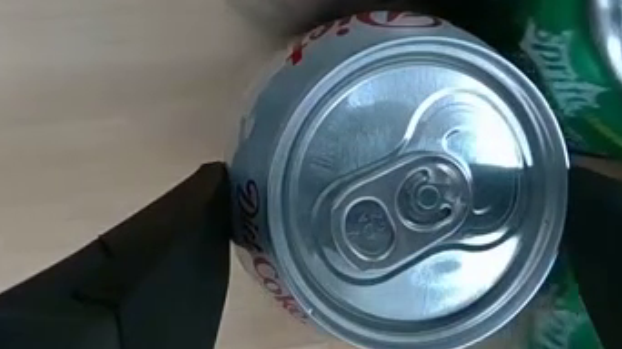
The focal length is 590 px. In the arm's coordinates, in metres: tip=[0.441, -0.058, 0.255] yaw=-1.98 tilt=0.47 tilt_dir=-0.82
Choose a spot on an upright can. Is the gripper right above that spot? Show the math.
Upright can: pixel (397, 184)
Going straight down, the gripper lands at: (413, 187)
Gap right in the image ≈ -0.007 m
Gap up in the image ≈ 0.002 m
Image right, in the arm's axes = (cos(yaw), sin(yaw)) = (cos(-1.98), sin(-1.98)) = (-0.398, -0.917)
Image up, in the arm's axes = (-sin(yaw), cos(yaw)) = (0.917, -0.398)
Move = gap right × image right + gap up × image up = -0.007 × (-0.398, -0.917) + 0.002 × (0.917, -0.398) = (0.005, 0.006) m
Goal = tip + move = (0.441, -0.058) + (0.005, 0.006) = (0.446, -0.052) m
Length of the move = √(0.005² + 0.006²) = 0.008 m
Lined up (within 0.02 m)? 0.008 < 0.02, so yes
